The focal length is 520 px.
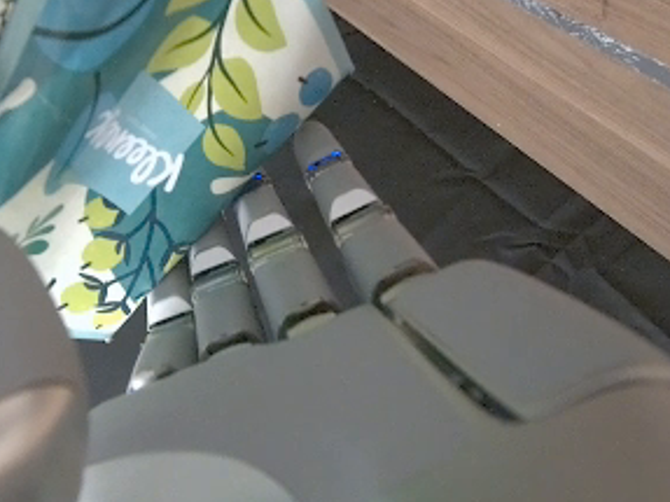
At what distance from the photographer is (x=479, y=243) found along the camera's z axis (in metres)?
0.62

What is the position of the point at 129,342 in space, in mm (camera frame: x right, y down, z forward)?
(-307, 125, 738)

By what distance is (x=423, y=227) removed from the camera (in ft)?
2.13

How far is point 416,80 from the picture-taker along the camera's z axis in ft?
2.29

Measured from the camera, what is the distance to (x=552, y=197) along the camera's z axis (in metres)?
0.61

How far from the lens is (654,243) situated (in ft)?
1.83

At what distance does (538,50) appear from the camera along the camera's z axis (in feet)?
1.40

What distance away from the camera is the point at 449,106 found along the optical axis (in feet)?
2.21

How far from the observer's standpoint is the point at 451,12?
48.5 cm

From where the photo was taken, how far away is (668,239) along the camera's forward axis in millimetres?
528

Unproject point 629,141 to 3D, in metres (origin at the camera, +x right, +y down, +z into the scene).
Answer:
(0.207, -0.076, 0.439)

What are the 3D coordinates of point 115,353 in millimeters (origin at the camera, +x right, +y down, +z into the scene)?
(-330, 142, 740)
